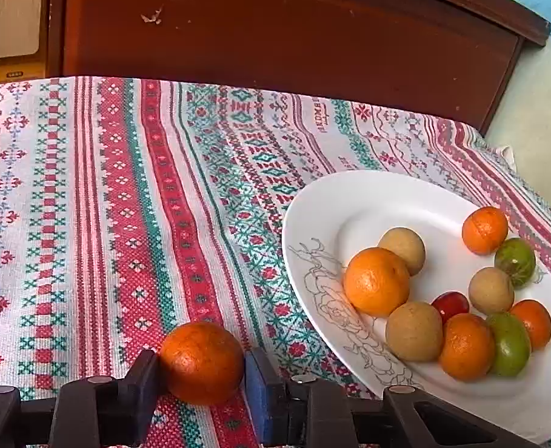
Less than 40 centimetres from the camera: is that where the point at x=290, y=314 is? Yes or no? Yes
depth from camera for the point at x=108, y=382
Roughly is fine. Roughly 10 centimetres
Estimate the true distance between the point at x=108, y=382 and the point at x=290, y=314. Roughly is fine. Roughly 12 centimetres
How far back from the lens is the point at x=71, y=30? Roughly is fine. Roughly 28 centimetres
